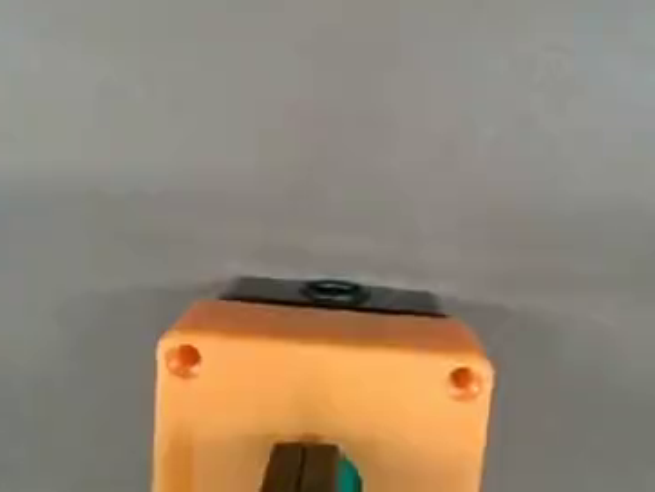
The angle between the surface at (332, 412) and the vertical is 85 deg.
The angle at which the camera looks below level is 82 deg.
